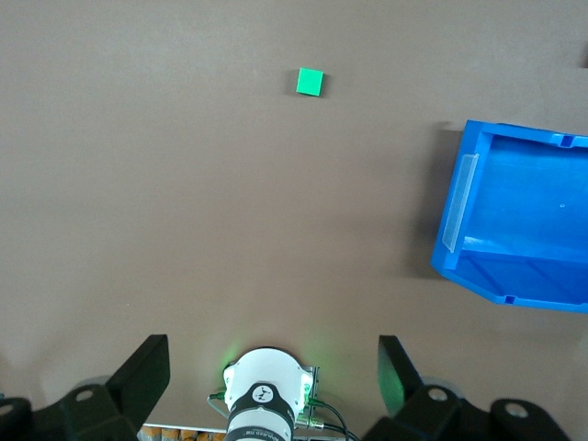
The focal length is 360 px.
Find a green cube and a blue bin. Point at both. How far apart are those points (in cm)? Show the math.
Green cube: pixel (309, 77), depth: about 52.6 cm
Blue bin: pixel (511, 243), depth: about 62.5 cm
Offset across the image: about 44.0 cm
Depth offset = 62.5 - 52.6 = 9.9 cm
Total distance = sqrt(offset across the image^2 + depth offset^2) = sqrt(44.0^2 + 9.9^2) = 45.1 cm
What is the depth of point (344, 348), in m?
0.725
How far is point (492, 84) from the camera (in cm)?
54.5
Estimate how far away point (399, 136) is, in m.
0.579
